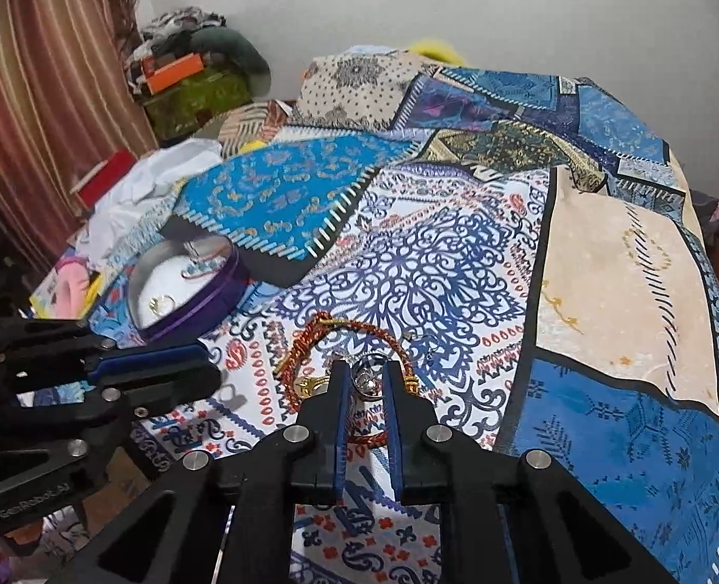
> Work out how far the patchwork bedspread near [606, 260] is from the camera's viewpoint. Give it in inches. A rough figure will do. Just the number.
7
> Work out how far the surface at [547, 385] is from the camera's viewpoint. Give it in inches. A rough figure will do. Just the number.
5
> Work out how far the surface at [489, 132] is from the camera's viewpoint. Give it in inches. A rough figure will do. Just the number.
15
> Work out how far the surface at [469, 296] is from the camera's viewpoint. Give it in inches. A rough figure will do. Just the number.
6
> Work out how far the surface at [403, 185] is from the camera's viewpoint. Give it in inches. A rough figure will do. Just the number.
11
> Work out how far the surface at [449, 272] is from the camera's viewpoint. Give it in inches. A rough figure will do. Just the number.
6
